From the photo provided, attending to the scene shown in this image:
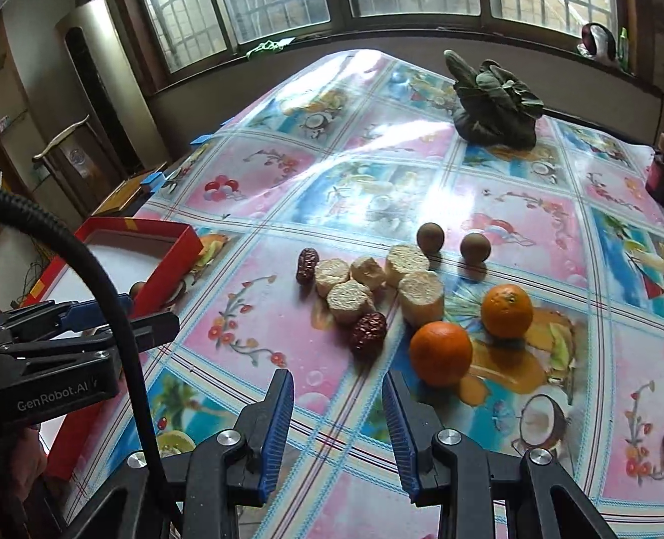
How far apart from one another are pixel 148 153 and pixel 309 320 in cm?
194.8

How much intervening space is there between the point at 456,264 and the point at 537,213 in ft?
0.37

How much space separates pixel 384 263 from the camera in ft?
0.74

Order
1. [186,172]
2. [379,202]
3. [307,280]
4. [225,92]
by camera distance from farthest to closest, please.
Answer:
[225,92], [186,172], [379,202], [307,280]

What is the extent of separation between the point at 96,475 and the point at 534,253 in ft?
1.25

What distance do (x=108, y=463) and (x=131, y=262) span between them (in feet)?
0.71

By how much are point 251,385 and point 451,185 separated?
9.95 inches

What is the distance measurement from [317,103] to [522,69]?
988 mm

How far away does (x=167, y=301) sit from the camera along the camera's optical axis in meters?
0.25

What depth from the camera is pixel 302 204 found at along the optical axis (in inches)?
12.00

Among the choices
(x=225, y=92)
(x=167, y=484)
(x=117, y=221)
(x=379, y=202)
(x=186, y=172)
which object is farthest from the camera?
(x=225, y=92)

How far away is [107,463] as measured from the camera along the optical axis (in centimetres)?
14.6

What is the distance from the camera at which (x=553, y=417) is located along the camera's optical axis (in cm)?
12.4

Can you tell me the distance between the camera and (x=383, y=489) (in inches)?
4.83

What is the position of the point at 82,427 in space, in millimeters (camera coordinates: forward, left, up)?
(158, 199, -117)

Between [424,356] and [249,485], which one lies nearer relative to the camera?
[249,485]

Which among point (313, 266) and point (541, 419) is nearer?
point (541, 419)

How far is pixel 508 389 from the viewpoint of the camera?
14.4 cm

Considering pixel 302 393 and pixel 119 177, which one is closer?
pixel 302 393

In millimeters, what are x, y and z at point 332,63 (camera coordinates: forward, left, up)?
(471, 0, 378)

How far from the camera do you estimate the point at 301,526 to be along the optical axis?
0.11 m

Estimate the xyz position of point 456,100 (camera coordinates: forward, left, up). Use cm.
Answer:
(42.5, -20.1, 28.4)

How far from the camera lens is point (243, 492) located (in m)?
0.06
